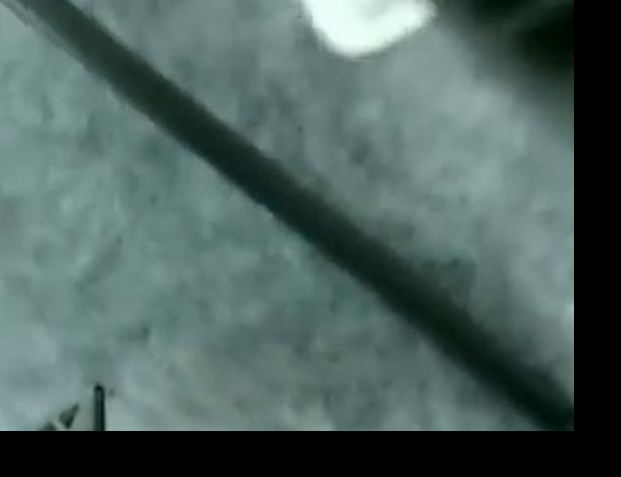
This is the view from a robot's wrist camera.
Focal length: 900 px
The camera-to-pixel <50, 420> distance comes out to 0.108 m.
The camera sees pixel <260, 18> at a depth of 0.099 m.
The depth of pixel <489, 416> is 0.110 m.
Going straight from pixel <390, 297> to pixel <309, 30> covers 0.031 m.
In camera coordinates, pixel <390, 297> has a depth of 0.105 m.
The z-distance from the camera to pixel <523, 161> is 0.103 m.
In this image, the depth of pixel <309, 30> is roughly 0.099 m.
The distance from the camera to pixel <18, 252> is 0.105 m.
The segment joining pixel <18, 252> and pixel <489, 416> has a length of 0.060 m.
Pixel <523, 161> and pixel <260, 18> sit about 0.033 m from each other.
